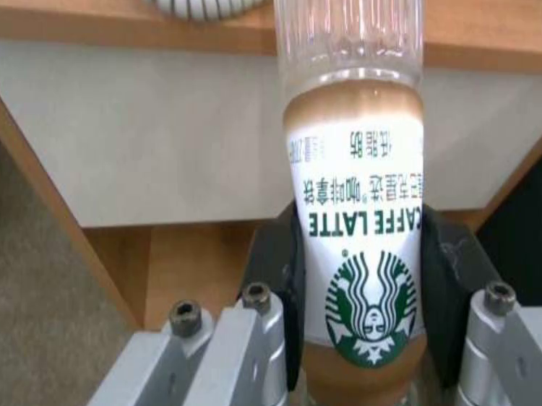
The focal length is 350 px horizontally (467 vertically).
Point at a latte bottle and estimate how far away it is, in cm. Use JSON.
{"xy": [350, 20], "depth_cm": 9.9}
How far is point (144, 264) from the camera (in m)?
0.477
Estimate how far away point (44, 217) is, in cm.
57.3
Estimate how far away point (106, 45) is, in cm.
16.0
